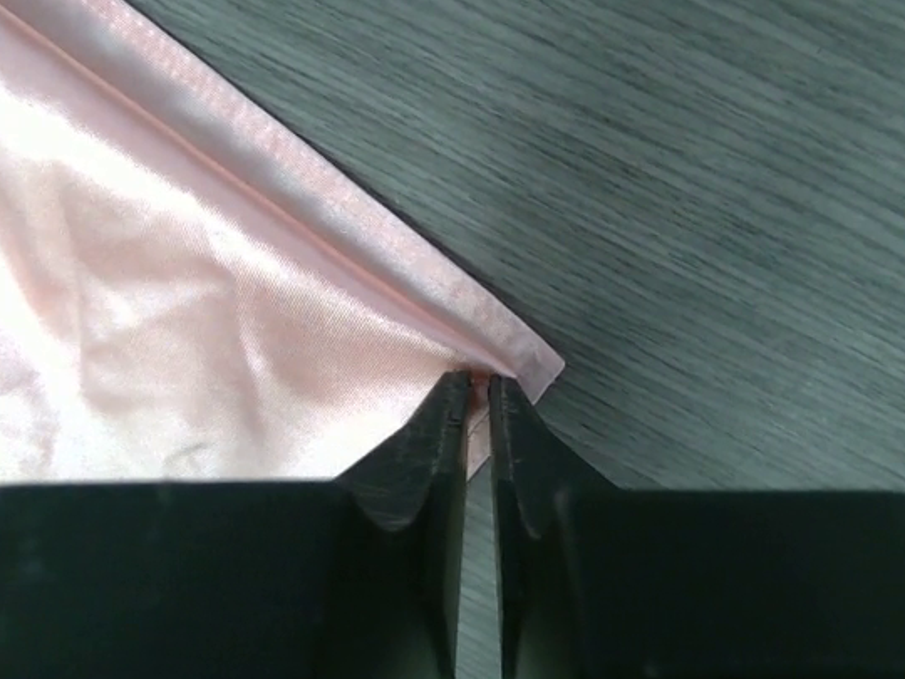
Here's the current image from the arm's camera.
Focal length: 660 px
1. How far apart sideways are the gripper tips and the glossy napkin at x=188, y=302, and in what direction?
left: 2.8 inches
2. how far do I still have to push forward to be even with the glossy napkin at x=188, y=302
0.9 inches
